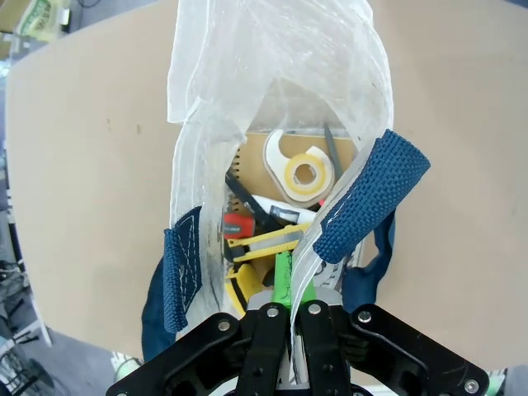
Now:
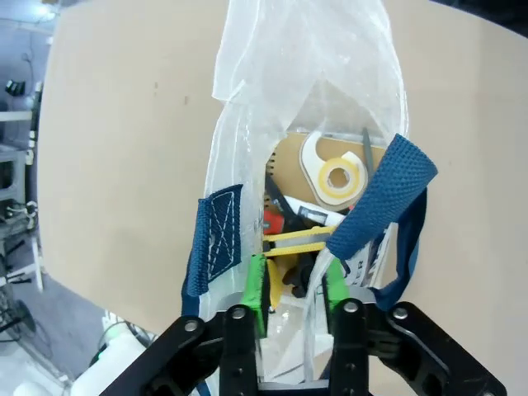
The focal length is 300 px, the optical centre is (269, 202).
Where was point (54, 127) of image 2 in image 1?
[23, 181]
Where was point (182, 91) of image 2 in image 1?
[133, 121]
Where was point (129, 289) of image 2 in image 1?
[126, 326]
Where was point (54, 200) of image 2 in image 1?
[37, 253]
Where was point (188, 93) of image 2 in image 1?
[139, 122]
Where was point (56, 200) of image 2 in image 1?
[39, 253]
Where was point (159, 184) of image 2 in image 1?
[130, 216]
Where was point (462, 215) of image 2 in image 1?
[435, 182]
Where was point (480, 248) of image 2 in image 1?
[461, 210]
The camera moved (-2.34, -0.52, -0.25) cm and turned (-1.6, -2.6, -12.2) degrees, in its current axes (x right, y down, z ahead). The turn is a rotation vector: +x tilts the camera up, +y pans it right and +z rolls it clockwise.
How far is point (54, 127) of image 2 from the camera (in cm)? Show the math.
Match in image 1: (23, 181)
Lens distortion: too large to triangulate
Depth by eye ≈ 46.9 cm
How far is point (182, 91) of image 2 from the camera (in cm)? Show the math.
Match in image 1: (133, 121)
Lens distortion: too large to triangulate
Depth by eye ≈ 40.1 cm
